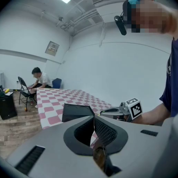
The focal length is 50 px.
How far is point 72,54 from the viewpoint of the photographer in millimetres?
1836

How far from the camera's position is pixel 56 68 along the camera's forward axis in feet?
7.111

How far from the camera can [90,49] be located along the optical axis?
130.0 centimetres

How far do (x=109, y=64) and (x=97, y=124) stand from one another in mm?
1144

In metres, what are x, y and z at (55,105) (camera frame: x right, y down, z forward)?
(-0.340, 0.163, 0.482)

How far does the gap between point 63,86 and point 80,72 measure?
1.043 meters

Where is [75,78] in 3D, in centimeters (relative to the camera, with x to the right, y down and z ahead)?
(-43.2, -33.2, 161.5)

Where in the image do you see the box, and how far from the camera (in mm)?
(77, 113), 373 mm

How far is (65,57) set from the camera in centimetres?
216.3

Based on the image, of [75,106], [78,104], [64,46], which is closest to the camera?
[75,106]

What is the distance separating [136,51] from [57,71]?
2893 mm

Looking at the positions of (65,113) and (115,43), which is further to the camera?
(115,43)

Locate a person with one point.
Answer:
(38, 79)

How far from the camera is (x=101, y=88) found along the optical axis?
108.1 cm

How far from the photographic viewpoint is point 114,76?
0.919 metres

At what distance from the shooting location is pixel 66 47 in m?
2.070

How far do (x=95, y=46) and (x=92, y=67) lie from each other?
26.67 inches

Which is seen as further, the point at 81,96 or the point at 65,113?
the point at 81,96

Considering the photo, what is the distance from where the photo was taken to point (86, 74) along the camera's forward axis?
1348 mm
